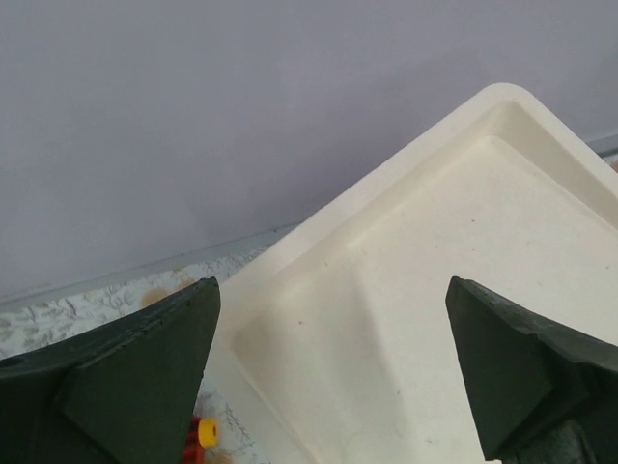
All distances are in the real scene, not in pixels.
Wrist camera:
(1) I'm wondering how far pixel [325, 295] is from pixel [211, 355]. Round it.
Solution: approximately 7 centimetres
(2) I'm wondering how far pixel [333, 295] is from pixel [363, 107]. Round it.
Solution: approximately 22 centimetres
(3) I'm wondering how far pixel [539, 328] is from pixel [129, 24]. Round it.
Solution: approximately 29 centimetres
